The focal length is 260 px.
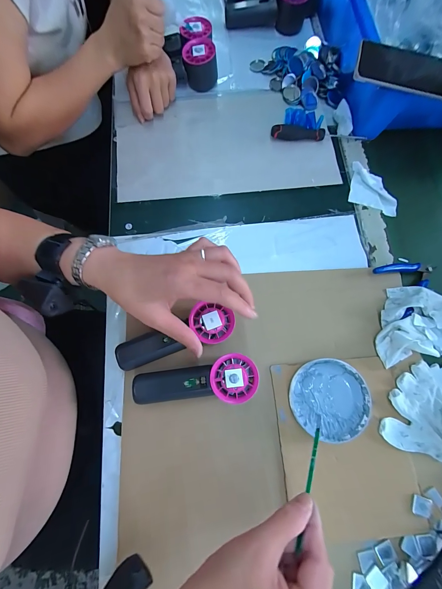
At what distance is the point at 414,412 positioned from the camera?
0.344m

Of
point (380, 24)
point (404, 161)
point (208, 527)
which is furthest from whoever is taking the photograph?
point (404, 161)

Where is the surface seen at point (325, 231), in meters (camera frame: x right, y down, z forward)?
(0.169, -0.102, 0.423)

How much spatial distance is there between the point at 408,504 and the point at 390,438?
0.244ft

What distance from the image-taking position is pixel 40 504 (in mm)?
294

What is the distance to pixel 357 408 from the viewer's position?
1.129ft

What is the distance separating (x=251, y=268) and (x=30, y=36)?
481 millimetres

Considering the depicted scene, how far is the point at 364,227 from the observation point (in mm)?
428

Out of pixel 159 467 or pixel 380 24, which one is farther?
pixel 380 24

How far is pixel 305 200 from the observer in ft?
1.437

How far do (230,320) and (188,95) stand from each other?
453 millimetres

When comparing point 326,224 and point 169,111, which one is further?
point 169,111

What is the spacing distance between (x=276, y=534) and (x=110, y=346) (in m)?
0.275

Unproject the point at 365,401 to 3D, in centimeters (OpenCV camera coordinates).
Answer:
(18.8, 14.0, 34.2)

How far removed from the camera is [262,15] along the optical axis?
52.3cm

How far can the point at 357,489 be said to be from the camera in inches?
12.70

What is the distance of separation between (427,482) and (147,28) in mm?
724

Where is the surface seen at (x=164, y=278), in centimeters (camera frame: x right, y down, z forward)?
(-5.5, -1.6, 25.6)

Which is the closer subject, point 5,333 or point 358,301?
point 5,333

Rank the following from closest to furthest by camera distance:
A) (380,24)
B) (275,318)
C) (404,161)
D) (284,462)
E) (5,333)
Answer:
(5,333), (284,462), (275,318), (380,24), (404,161)

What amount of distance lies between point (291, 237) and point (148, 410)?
13.02 inches

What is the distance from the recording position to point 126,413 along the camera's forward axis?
345mm

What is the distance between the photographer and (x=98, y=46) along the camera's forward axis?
0.396m
